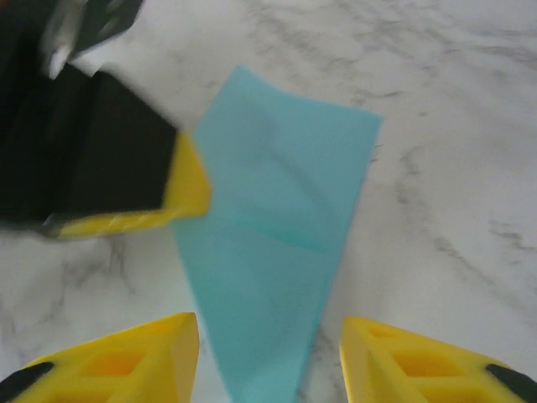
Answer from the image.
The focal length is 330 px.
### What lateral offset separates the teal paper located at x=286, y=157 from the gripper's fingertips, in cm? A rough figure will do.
Right: 1cm.

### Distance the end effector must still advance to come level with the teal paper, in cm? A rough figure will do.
12cm.

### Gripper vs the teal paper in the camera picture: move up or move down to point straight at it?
Up.

